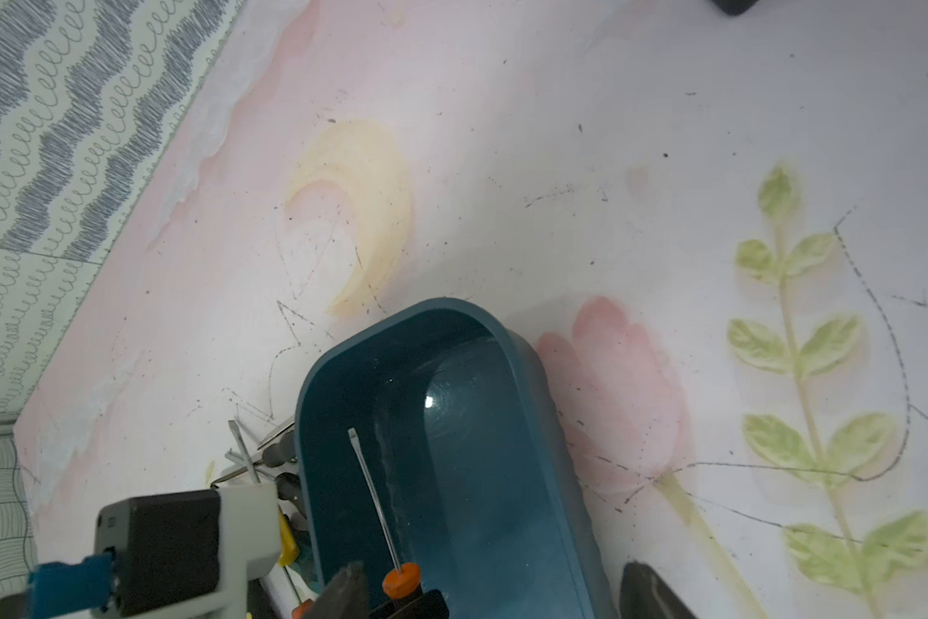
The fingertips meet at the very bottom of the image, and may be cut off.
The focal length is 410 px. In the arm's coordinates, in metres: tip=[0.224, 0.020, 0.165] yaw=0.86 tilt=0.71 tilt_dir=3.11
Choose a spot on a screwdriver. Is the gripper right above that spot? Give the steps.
Screwdriver: pixel (404, 580)
Going straight down, the gripper lands at: (625, 471)
Error right in the image ≈ -0.102 m
Error up in the image ≈ -0.053 m
Image right, in the arm's axes = (cos(yaw), sin(yaw)) = (cos(0.86), sin(0.86)) = (0.652, 0.758)
Image up, in the arm's axes = (-sin(yaw), cos(yaw)) = (-0.758, 0.652)
Move = error right × image right + error up × image up = -0.102 × (0.652, 0.758) + (-0.053) × (-0.758, 0.652) = (-0.026, -0.112) m
New position = tip + move = (0.224, 0.020) + (-0.026, -0.112) = (0.198, -0.092) m
Distance to move = √((-0.026)² + (-0.112)²) = 0.115 m
Lined up (within 0.02 m)? 0.115 ≥ 0.02, so no
